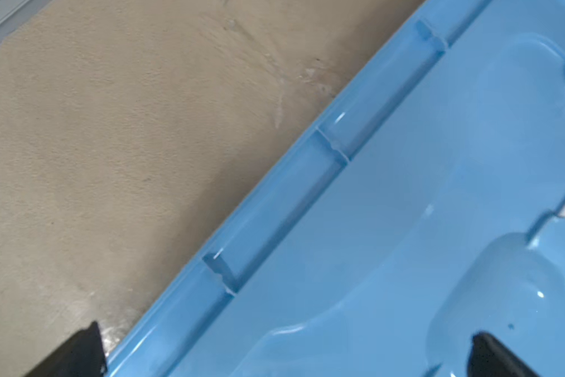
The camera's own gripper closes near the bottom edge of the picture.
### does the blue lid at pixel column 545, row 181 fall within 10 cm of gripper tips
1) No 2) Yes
1

